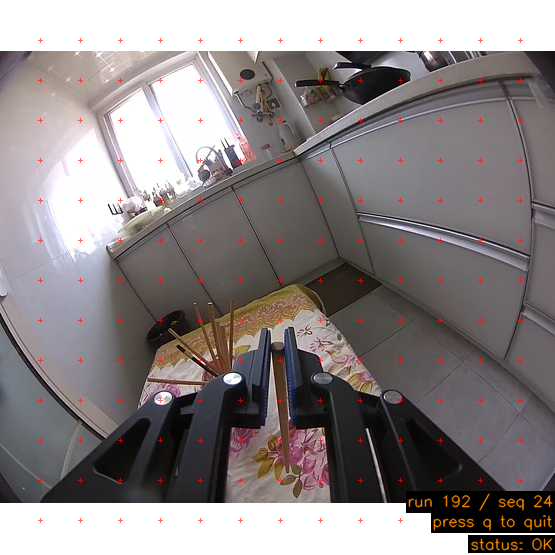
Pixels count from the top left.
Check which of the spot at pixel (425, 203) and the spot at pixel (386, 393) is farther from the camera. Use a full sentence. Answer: Of the spot at pixel (425, 203) and the spot at pixel (386, 393), the more remote from the camera is the spot at pixel (425, 203).
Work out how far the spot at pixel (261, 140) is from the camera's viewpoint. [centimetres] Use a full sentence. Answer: The estimated depth of the spot at pixel (261, 140) from the camera is 151.3 cm.
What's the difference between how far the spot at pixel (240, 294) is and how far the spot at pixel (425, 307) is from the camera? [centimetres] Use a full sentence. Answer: The difference in camera distance, the spot at pixel (240, 294) minus the spot at pixel (425, 307), is 59.9 cm.
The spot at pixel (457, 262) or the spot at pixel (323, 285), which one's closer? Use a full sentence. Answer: Comparing how far the spot at pixel (323, 285) and the spot at pixel (457, 262) are from the camera, the nearer is the spot at pixel (457, 262).
